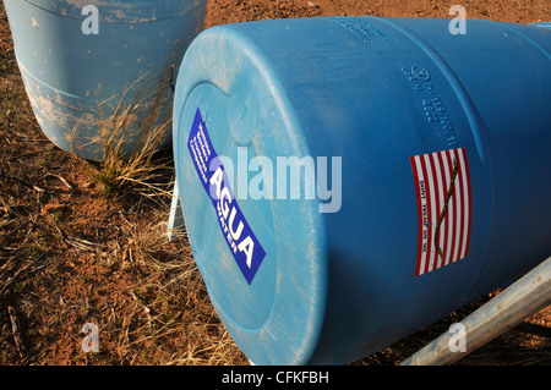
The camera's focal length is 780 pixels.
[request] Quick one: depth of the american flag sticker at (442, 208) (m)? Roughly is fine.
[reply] 1.14 m
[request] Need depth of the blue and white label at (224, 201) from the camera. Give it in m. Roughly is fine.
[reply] 1.29 m
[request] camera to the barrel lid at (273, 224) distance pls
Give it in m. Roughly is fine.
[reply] 1.15 m
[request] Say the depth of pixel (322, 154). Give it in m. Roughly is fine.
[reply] 1.07 m
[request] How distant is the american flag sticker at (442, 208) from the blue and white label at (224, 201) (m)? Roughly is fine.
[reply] 0.36 m
